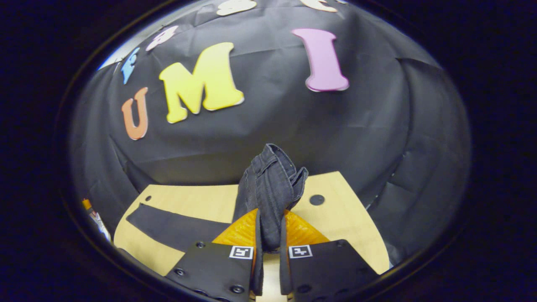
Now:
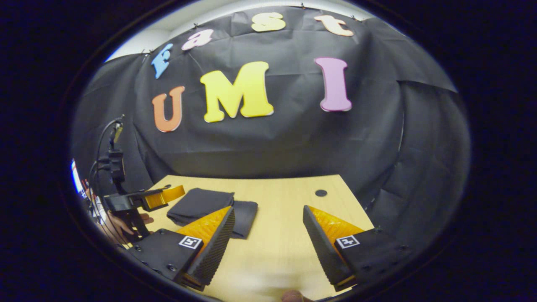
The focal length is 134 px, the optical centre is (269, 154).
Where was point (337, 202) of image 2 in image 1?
[339, 211]
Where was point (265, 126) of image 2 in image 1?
[236, 119]
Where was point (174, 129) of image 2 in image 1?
[143, 136]
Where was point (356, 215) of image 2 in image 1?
[363, 228]
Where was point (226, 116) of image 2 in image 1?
[189, 113]
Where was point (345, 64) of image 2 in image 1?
[332, 36]
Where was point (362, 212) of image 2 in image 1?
[370, 224]
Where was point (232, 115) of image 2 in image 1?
[195, 110]
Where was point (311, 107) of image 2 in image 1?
[294, 87]
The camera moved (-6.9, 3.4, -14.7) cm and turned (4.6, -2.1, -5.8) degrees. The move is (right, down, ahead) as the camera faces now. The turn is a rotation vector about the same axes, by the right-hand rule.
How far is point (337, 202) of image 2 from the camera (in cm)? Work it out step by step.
Match in image 1: (339, 211)
Lens distortion: too large to triangulate
Depth by eye: about 47.6 cm
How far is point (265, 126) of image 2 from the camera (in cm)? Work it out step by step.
Match in image 1: (236, 119)
Lens distortion: too large to triangulate
Depth by eye: about 60.7 cm
